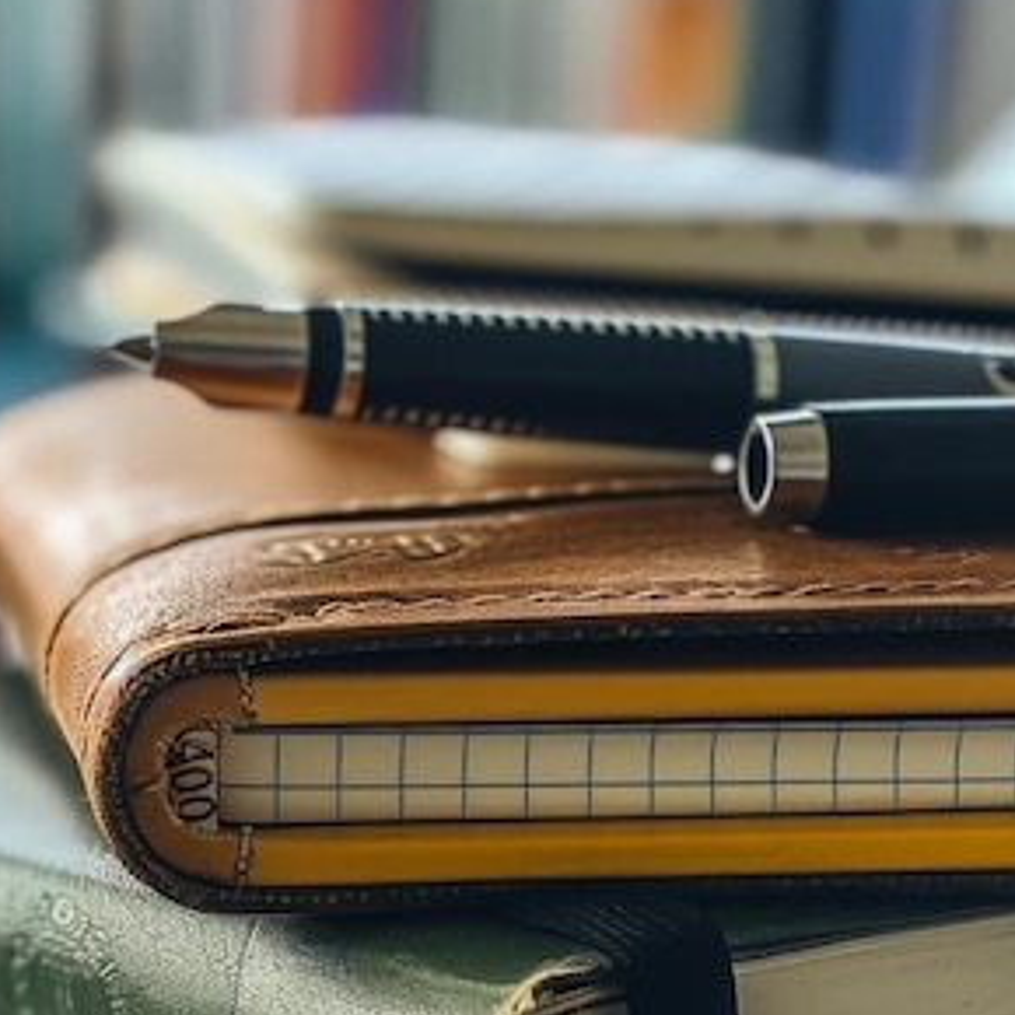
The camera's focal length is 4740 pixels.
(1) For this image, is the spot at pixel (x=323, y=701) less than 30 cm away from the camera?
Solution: Nope.
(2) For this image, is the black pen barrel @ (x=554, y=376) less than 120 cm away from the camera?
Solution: Yep.
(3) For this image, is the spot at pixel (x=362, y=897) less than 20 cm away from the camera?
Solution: Nope.
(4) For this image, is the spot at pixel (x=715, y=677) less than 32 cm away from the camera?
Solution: Nope.
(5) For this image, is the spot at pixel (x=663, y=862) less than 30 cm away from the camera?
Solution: Nope.
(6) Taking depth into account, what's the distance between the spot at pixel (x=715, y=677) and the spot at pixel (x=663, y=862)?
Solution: About 0.7 in.
